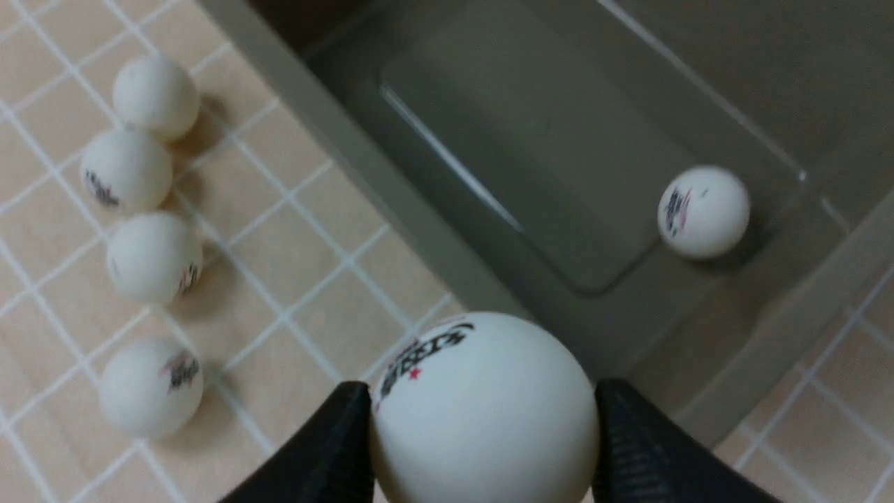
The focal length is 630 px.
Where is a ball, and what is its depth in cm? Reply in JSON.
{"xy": [482, 428], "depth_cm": 9.3}
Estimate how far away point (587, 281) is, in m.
0.307
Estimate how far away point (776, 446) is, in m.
0.282
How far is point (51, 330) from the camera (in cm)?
29.9
